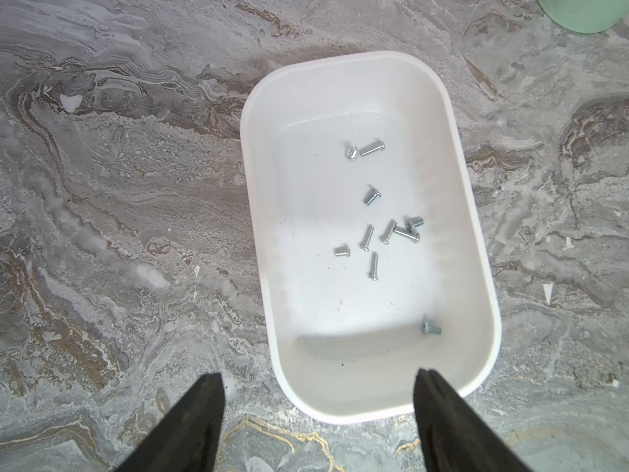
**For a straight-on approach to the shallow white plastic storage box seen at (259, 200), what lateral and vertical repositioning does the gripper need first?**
Left 4.3 centimeters, up 0.0 centimeters

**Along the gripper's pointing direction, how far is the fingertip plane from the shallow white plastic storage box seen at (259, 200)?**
About 13.1 centimeters

